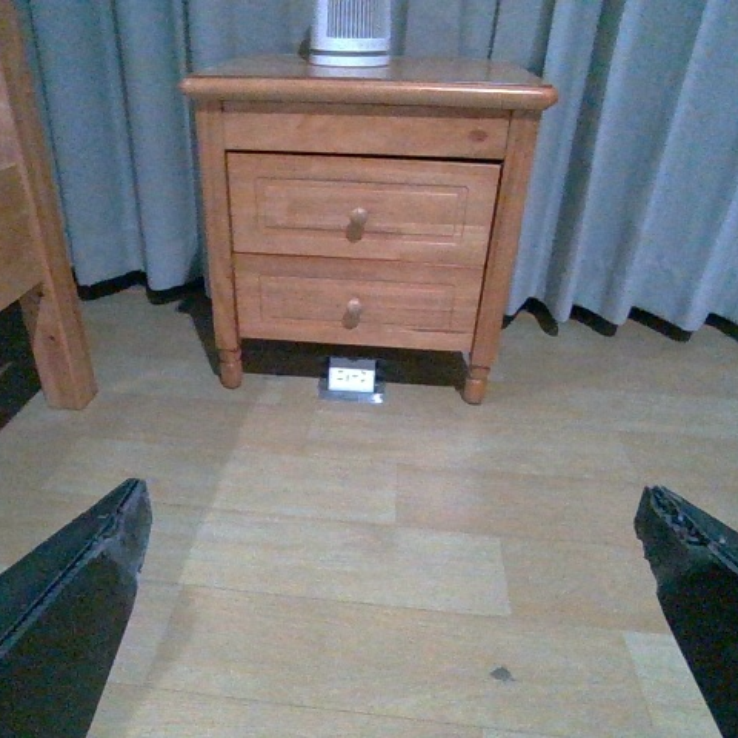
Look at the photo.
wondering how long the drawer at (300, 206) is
about 36.8 cm

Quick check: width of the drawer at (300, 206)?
about 13.6 cm

